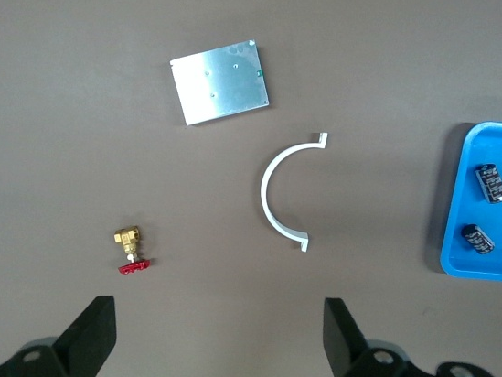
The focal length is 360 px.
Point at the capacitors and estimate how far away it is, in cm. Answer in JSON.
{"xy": [492, 182], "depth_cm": 57.4}
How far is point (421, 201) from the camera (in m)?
0.609
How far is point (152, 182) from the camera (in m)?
0.597
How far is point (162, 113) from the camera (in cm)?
57.8
